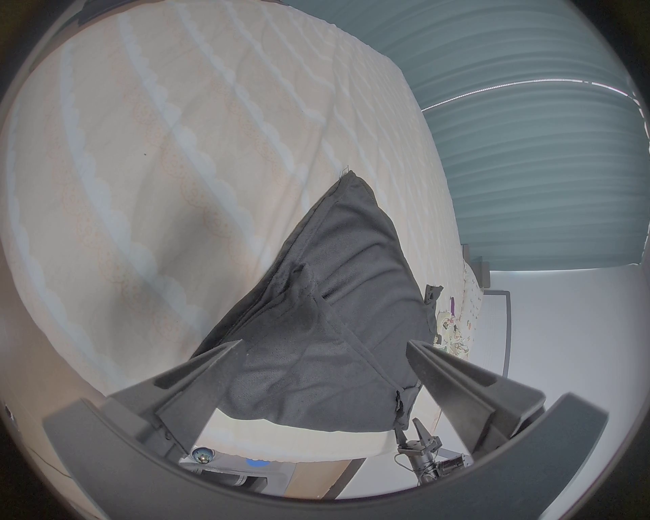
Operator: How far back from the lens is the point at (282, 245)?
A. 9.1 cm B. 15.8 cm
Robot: B
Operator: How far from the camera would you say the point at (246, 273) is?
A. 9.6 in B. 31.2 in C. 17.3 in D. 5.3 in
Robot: D
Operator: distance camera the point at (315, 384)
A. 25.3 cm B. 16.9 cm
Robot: B
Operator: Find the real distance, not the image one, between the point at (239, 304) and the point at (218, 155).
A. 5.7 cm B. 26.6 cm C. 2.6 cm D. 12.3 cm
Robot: D
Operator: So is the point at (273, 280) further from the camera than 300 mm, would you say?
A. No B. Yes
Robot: A
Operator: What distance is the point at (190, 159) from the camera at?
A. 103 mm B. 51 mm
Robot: A
